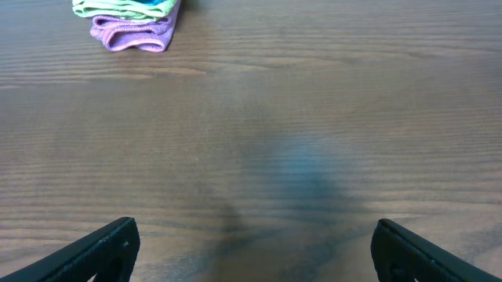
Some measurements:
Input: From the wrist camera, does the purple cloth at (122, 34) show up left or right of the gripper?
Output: left
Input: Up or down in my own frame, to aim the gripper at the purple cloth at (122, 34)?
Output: up
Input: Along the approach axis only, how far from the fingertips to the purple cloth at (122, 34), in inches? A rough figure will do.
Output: 11 inches
